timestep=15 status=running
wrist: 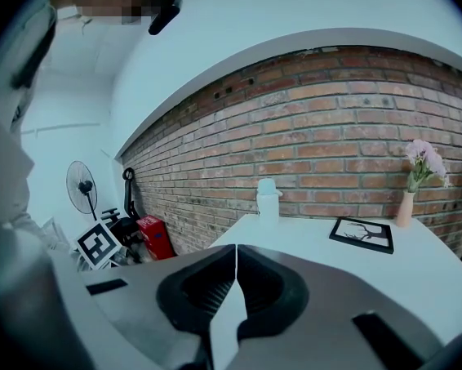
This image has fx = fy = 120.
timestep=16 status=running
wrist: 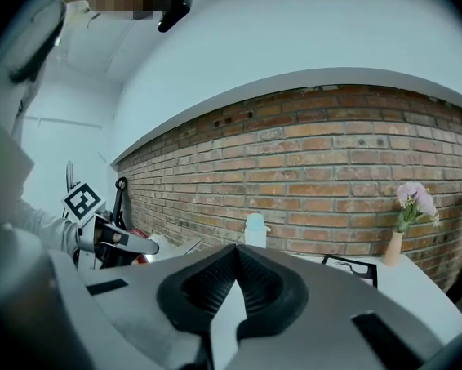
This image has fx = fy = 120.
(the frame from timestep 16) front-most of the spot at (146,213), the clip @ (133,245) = The clip @ (133,245).
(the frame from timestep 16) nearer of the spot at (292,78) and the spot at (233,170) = The spot at (292,78).
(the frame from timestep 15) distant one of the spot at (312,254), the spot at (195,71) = The spot at (195,71).
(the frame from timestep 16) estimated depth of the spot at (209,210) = 657 mm.
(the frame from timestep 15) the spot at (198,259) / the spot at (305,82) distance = 593 mm.
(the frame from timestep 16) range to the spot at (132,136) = 941 mm.
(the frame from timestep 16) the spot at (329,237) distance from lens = 366 mm.
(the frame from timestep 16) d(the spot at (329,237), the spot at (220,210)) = 494 mm.
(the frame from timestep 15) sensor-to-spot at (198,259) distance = 83 mm.
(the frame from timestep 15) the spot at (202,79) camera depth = 460 mm.
